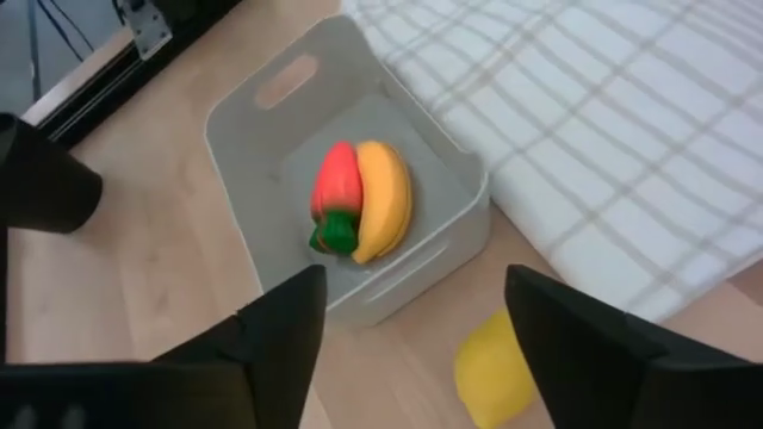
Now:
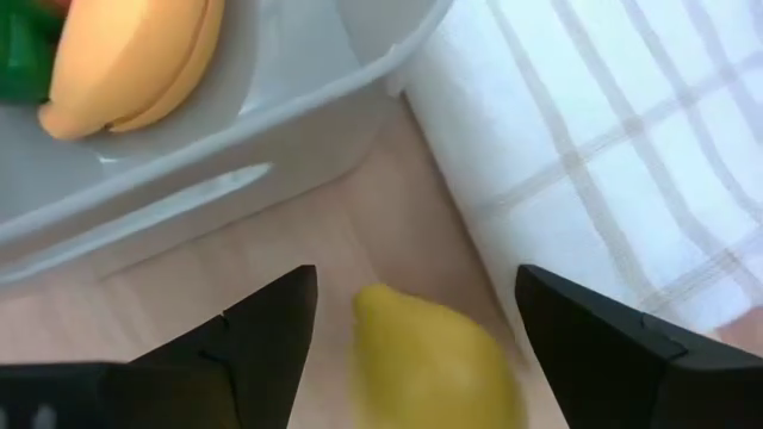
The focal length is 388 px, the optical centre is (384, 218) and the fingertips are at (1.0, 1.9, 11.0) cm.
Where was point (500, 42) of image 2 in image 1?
[533, 171]
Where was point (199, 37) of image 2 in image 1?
[407, 210]
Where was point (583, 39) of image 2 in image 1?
[578, 156]
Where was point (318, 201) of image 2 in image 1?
[468, 271]
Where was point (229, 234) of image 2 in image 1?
[431, 295]
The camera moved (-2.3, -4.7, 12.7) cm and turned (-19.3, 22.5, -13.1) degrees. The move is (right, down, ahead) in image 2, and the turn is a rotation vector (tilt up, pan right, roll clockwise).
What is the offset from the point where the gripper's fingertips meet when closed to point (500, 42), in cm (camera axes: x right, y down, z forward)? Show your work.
Same point in image 1: (533, 171)
Lens distortion: small
Corrected for the turn = (533, 171) rotated by (19.3, -22.5, 13.1) degrees = (402, 56)
Disparity in x = 402 - 500 = -98 px
Pixels from centre = 402 - 384 = 18 px
Depth = (focal length * move right - pixels from centre * move ahead) / disparity = (388 * (-2.3) - 18 * 12.7) / (-98) = (-892.4 - 228.6) / (-98) = -1121 / (-98) = 11.4 cm
Right of the camera = (x - centre x) * depth / focal length = (500 - 384) * 11.4 / 388 = 3.4 cm
Down from the camera = (y - centre y) * depth / focal length = (42 - 218) * 11.4 / 388 = -5.2 cm
From the fingertips = (right, down, depth) - fingertips = (3.4, -5.2, 11.4) - (1.0, 1.9, 11.0) = (2.4, -7.1, 0.4) cm
Is that point where the fingertips would close? no
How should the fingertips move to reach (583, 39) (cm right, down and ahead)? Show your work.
Same point in image 1: (578, 156)
Lens distortion: small
Corrected for the turn = (578, 156) rotated by (19.3, -22.5, 13.1) degrees = (444, 55)
Disparity in x = 444 - 583 = -139 px
Pixels from centre = 444 - 384 = 60 px
Depth = (focal length * move right - pixels from centre * move ahead) / disparity = (388 * (-2.3) - 60 * 12.7) / (-139) = (-892.4 - 762) / (-139) = -1654.4 / (-139) = 11.9 cm
Right of the camera = (x - centre x) * depth / focal length = (583 - 384) * 11.9 / 388 = 6.1 cm
Down from the camera = (y - centre y) * depth / focal length = (39 - 218) * 11.9 / 388 = -5.5 cm
From the fingertips = (right, down, depth) - fingertips = (6.1, -5.5, 11.9) - (1.0, 1.9, 11.0) = (5.1, -7.4, 0.9) cm
Is that point where the fingertips would close? no
